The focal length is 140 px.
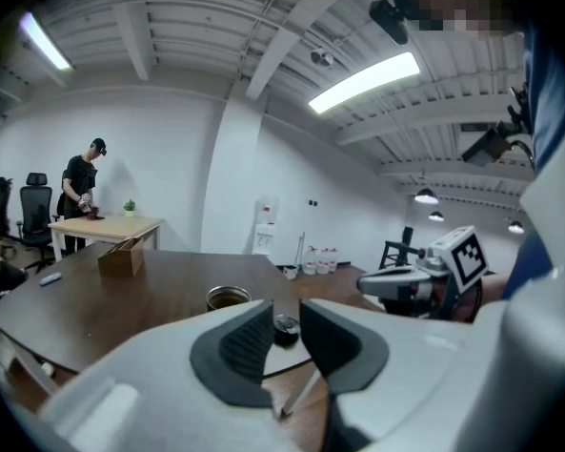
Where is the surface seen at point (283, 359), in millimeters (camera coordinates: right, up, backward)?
(4, -318, -266)

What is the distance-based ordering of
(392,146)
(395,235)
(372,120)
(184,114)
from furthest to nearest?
(395,235) > (392,146) > (372,120) > (184,114)

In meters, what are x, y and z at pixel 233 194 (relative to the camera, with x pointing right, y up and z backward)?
(-0.629, 0.418, -1.777)

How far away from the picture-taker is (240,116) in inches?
62.30

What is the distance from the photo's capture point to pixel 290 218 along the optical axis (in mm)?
2460

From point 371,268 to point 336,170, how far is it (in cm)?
328.3

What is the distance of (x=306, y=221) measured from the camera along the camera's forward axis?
261.4 cm

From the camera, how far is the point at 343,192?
2.880 meters

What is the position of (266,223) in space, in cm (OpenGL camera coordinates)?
(-23.2, 3.5, -204.1)

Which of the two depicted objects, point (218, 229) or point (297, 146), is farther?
point (297, 146)

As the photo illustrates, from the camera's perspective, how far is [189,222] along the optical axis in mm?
1750

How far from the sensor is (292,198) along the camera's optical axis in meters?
2.411

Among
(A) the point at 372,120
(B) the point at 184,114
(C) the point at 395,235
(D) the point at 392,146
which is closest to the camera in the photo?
(B) the point at 184,114

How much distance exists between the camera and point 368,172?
3131 millimetres

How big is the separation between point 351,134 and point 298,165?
1.120 meters

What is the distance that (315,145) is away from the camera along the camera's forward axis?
94.19 inches

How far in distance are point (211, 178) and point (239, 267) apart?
133.9 centimetres

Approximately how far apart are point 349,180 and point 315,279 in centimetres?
218.1

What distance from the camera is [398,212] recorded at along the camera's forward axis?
4.207m

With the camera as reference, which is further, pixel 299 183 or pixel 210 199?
pixel 299 183

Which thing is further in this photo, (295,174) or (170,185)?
(295,174)

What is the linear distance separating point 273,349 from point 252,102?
2425 millimetres

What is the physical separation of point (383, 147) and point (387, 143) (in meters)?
0.160
